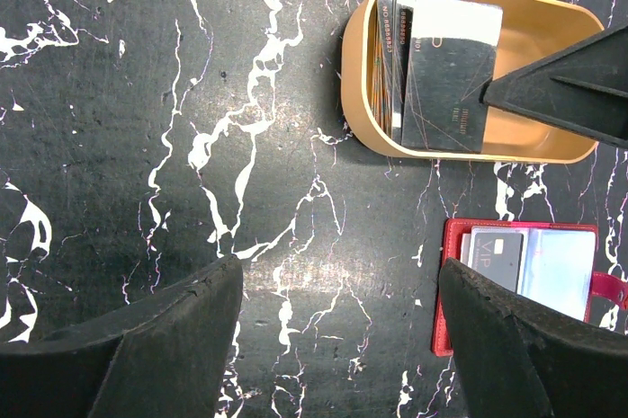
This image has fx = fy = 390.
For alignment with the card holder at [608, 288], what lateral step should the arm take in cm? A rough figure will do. right: 23 cm
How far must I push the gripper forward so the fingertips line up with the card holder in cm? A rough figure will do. 8 cm
